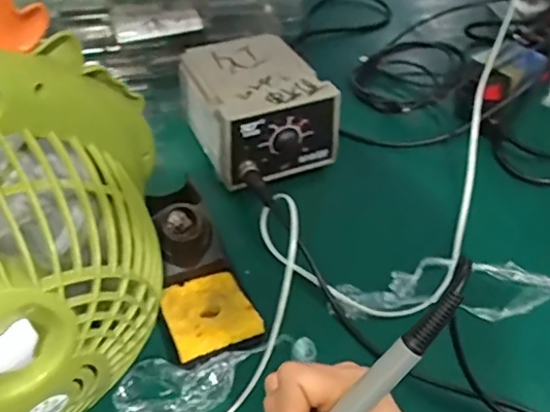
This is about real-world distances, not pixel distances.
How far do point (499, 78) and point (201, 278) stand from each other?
397 millimetres

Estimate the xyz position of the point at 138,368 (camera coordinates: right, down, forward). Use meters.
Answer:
(-0.098, 0.116, 0.414)

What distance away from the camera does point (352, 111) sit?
67.6 cm

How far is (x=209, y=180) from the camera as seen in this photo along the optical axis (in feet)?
1.85

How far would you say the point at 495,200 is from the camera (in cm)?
61.5

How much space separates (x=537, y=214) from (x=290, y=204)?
28.2cm

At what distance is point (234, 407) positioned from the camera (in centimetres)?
40.8

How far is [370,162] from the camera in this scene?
0.60 metres

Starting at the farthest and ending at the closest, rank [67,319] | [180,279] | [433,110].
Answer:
[433,110]
[180,279]
[67,319]

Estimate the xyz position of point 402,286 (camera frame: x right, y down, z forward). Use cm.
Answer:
(10.6, 6.7, 48.1)

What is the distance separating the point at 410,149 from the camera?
0.60 metres

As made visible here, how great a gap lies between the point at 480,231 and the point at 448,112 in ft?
0.46

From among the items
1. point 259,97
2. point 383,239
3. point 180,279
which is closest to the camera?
point 180,279

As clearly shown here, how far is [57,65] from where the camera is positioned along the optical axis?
0.28 m

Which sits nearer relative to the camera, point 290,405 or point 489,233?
point 290,405

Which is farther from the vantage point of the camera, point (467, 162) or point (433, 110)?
point (433, 110)

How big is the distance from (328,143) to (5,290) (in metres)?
0.38

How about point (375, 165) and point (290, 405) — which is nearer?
point (290, 405)

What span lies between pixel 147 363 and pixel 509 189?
15.90 inches

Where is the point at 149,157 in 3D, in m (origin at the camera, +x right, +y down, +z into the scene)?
(-0.080, -0.031, 0.371)

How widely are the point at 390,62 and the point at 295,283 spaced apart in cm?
35.5

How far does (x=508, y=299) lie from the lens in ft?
1.66

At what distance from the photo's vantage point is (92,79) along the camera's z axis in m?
0.30
